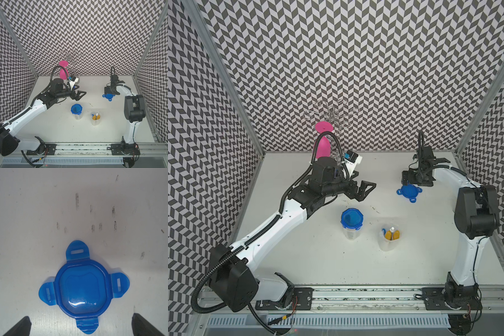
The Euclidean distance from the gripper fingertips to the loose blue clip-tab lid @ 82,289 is 0.054 m.
